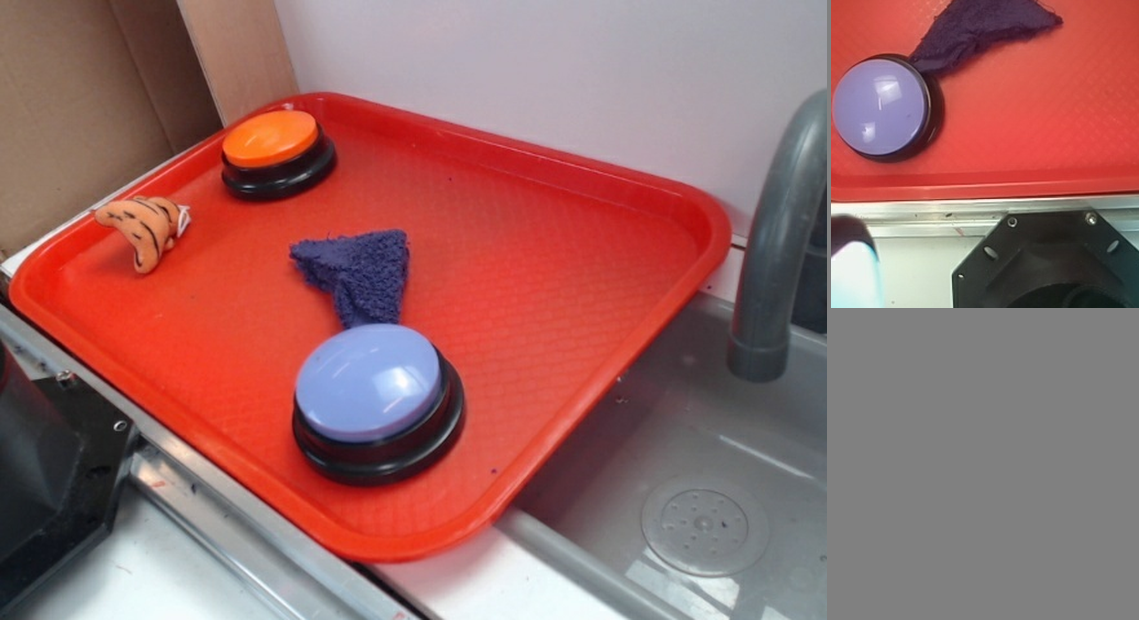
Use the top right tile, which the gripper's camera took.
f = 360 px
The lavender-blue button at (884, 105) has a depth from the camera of 26.8 cm.
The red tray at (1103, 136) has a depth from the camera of 29.8 cm.
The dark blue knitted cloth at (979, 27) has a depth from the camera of 28.1 cm.
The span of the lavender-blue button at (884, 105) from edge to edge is 7.3 cm.
